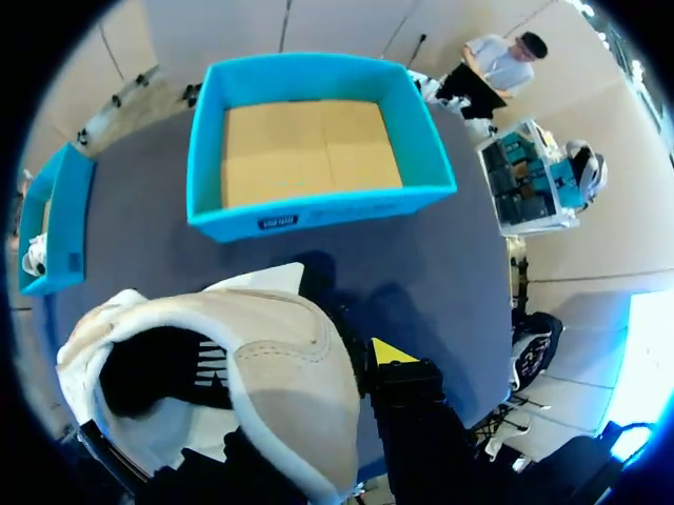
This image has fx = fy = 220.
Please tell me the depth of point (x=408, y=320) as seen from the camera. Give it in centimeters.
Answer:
41.7 centimeters.
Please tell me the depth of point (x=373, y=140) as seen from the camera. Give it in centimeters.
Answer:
42.7 centimeters.
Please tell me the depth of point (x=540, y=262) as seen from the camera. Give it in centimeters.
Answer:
144.0 centimeters.
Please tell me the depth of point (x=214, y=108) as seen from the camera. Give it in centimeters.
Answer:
26.2 centimeters.
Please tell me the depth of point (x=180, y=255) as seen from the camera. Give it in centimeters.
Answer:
30.2 centimeters.
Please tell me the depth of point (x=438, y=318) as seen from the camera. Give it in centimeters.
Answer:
43.9 centimeters.
